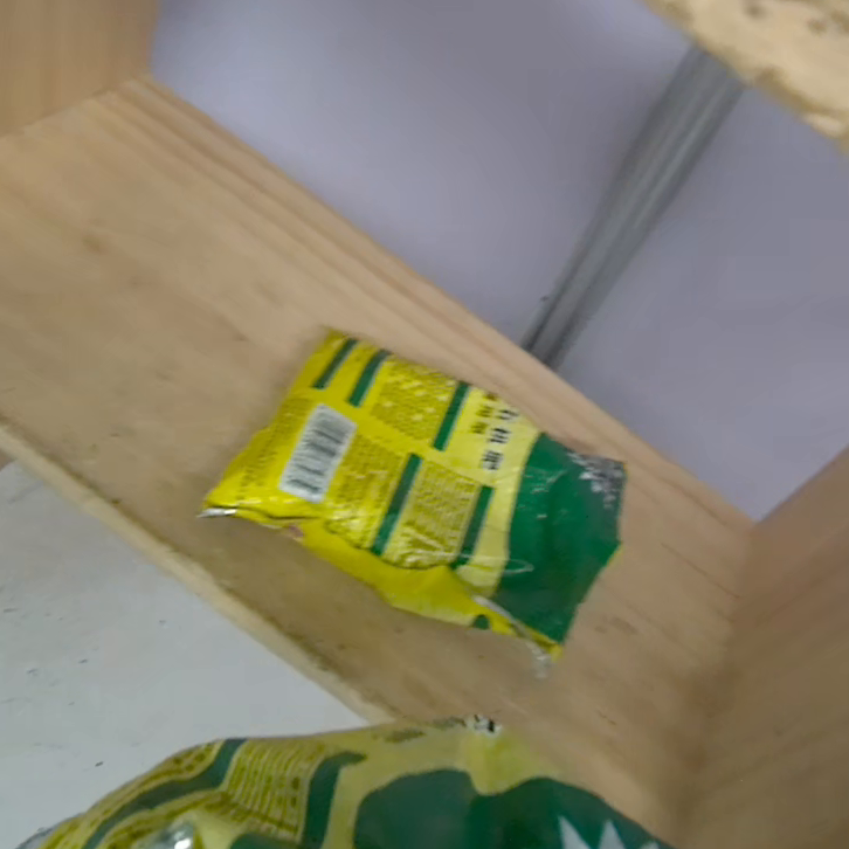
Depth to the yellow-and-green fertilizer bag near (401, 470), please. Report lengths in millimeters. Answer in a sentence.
The yellow-and-green fertilizer bag near (401, 470) is at a depth of 276 millimeters.
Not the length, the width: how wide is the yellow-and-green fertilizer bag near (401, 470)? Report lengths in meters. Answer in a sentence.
A grasp on the yellow-and-green fertilizer bag near (401, 470) requires a jaw opening of about 0.083 meters.
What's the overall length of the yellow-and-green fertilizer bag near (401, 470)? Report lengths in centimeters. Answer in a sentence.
Taking its longest dimension, the yellow-and-green fertilizer bag near (401, 470) measures about 12.4 centimeters.
